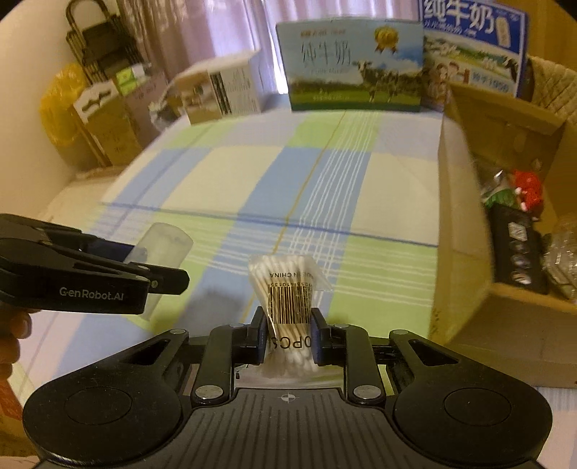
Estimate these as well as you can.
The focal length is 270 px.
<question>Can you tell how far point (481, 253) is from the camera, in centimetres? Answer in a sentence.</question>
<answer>Point (481, 253) sits 11.2 cm from the camera.</answer>
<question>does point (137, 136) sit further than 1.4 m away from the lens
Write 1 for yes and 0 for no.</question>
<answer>0</answer>
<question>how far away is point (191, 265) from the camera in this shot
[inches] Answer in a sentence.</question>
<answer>Point (191, 265) appears at a camera distance of 12.0 in.</answer>
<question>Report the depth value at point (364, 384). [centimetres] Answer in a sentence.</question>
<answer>Measured from the camera, point (364, 384) is 6.0 cm away.</answer>
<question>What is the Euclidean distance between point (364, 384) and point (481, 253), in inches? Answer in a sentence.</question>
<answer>Point (481, 253) lies at a distance from point (364, 384) of about 3.9 in.</answer>
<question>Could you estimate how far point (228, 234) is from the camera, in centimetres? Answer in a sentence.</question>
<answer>The distance between the lens and point (228, 234) is 32.5 cm.</answer>
